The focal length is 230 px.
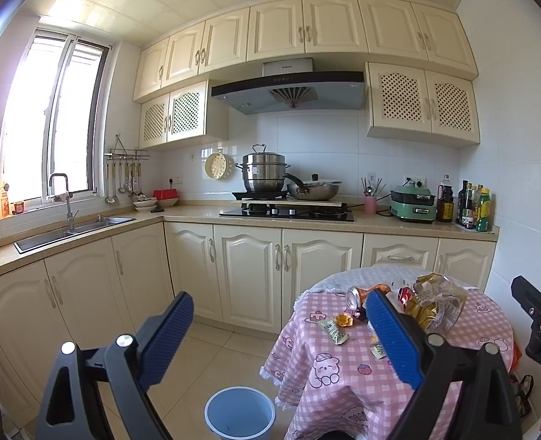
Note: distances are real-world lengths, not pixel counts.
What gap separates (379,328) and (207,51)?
180.8cm

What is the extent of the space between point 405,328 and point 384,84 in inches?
57.14

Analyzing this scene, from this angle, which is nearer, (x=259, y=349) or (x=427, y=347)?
(x=427, y=347)

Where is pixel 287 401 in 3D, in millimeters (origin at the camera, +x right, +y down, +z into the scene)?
(41, 498, 479)

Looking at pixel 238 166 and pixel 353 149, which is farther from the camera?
pixel 238 166

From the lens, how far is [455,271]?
2.880 ft

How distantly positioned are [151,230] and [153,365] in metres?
1.422

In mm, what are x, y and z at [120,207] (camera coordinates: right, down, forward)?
(-1253, -120, 1601)

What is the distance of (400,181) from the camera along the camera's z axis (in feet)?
4.622

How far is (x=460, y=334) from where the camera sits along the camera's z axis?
30.5cm

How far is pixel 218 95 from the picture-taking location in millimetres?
1230

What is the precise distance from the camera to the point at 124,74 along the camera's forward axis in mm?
1386

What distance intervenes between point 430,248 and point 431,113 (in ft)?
2.658

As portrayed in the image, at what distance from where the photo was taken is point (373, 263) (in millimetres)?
1029

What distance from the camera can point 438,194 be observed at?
1142mm

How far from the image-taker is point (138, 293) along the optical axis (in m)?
1.179

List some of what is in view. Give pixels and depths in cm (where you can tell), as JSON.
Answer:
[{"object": "pale blue bin", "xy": [240, 419], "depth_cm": 66.1}, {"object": "crushed can", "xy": [354, 297], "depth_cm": 44.8}, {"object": "sink", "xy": [78, 229]}, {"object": "gold wrapper", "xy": [437, 305], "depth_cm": 31.9}, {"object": "table", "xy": [351, 375], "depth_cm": 28.0}, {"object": "green packet", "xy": [332, 329], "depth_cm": 40.7}]

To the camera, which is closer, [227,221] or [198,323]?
[227,221]
